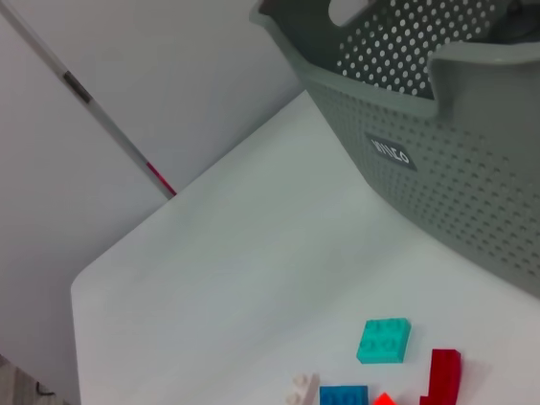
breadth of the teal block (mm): 33
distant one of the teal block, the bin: teal block
